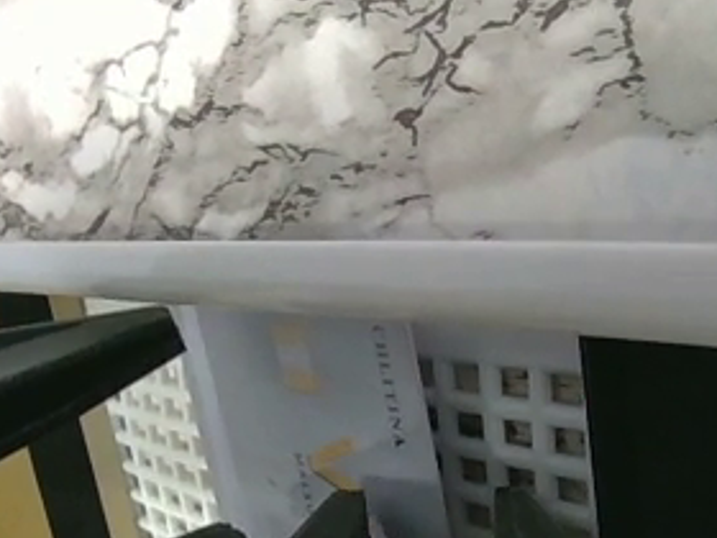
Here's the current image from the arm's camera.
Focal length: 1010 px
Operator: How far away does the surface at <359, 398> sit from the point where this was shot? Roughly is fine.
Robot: 163 millimeters
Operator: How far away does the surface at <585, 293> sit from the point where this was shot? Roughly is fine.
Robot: 106 millimeters
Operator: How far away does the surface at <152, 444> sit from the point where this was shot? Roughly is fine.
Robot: 232 millimeters
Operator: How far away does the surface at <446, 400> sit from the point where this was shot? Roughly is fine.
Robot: 155 millimeters
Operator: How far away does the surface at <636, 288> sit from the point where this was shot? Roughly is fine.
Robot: 101 millimeters
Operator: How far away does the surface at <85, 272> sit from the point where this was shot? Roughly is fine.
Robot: 181 millimeters
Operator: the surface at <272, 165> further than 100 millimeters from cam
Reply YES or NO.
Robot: YES
